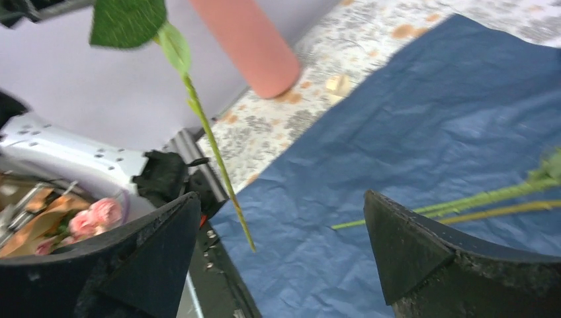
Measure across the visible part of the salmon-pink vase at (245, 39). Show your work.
Real span ≈ 10.9 cm
Endpoints: (227, 53), (271, 21)
Apparent span = sqrt((271 - 227)^2 + (53 - 21)^2) = 54 px
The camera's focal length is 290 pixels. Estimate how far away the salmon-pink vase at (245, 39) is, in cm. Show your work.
Distance = focal length * real span / apparent span = 290 * 10.9 / 54 = 58.5 cm
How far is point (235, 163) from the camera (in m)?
0.593
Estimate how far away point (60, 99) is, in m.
0.623
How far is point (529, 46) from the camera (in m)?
0.392
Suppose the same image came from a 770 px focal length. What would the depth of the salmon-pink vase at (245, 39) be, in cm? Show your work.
Distance = focal length * real span / apparent span = 770 * 10.9 / 54 = 155.4 cm
